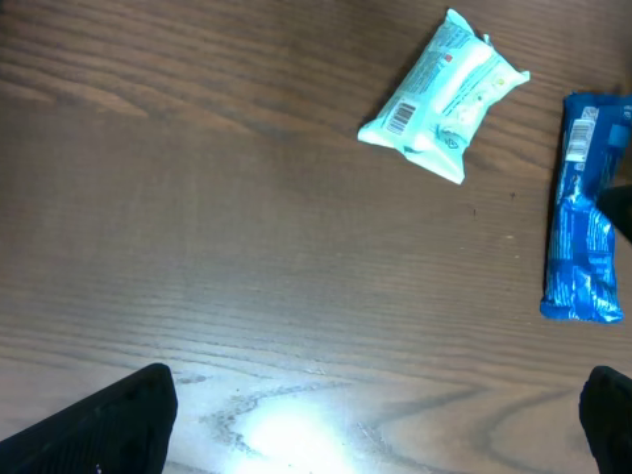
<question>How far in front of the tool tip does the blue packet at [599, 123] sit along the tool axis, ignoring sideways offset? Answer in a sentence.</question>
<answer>The approach-axis offset between the TCP and the blue packet at [599, 123] is 27.7 centimeters.</answer>
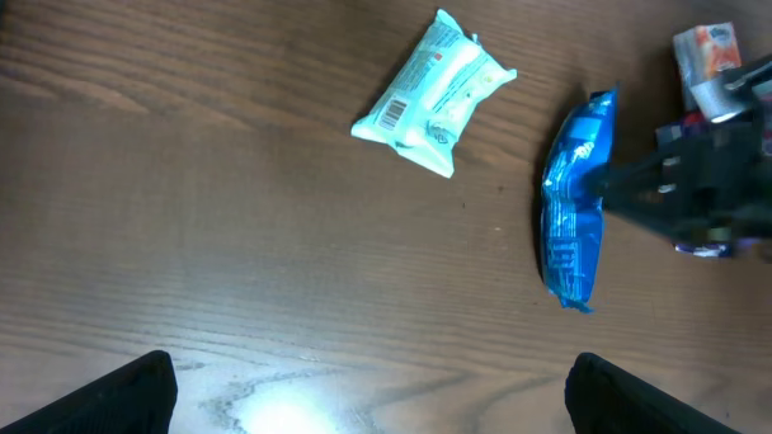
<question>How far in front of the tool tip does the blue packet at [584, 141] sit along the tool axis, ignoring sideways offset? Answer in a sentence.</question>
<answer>The approach-axis offset between the TCP and the blue packet at [584, 141] is 26.4 centimeters.</answer>
